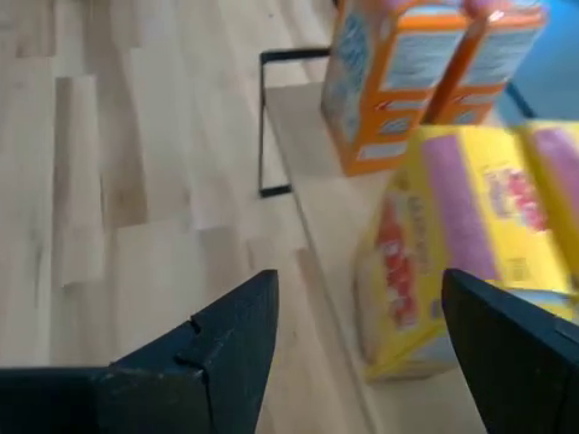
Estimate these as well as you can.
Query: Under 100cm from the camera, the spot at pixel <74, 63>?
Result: yes
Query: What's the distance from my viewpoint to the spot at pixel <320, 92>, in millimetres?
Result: 320mm
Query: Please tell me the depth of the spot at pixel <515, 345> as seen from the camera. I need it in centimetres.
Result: 6.7cm
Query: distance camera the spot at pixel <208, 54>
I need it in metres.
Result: 0.554m
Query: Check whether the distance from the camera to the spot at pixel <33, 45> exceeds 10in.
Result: yes
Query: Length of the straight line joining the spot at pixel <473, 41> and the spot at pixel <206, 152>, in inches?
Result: 13.1in
